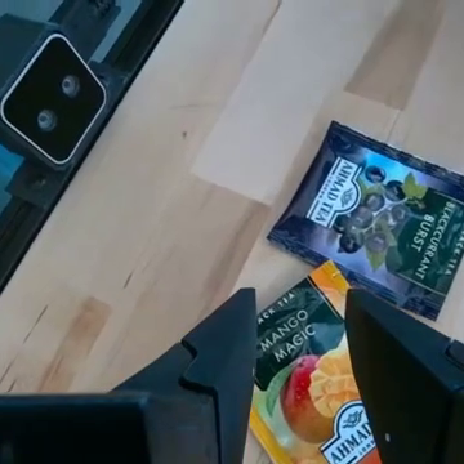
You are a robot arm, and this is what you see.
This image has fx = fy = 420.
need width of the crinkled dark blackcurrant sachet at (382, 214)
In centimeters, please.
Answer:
~7.4 cm
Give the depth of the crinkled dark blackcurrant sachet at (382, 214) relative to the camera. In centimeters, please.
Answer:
~17.9 cm
